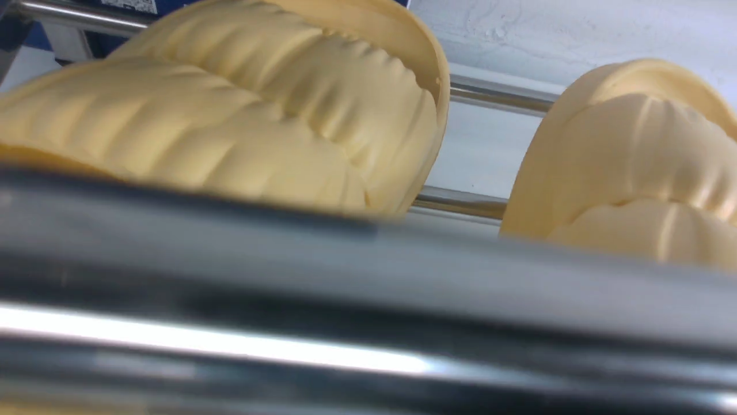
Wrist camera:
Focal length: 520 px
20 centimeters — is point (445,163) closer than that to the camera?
No
